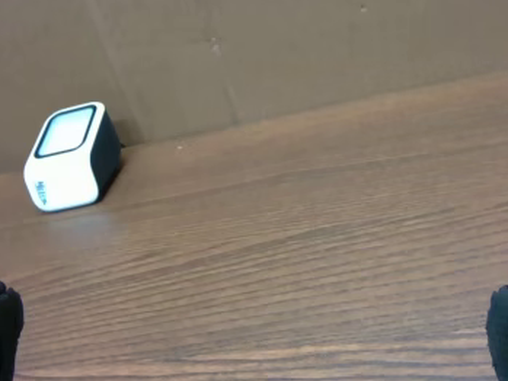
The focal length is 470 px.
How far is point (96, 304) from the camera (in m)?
0.40
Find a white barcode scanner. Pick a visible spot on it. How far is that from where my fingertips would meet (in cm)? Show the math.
Where the fingertips would meet: at (262, 307), depth ≈ 9.5 cm
White barcode scanner: at (72, 165), depth ≈ 54.7 cm
Forward = object depth − fingertip depth = 54.7 − 9.5 = 45.2 cm
Right of the fingertips ≈ -22.2 cm
Down from the fingertips ≈ 0.1 cm
Distance = √(forward² + right² + down²) = √(45.2² + (-22.2)² + 0.1²) = 50.4 cm
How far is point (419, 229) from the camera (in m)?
0.37
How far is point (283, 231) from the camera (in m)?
0.42
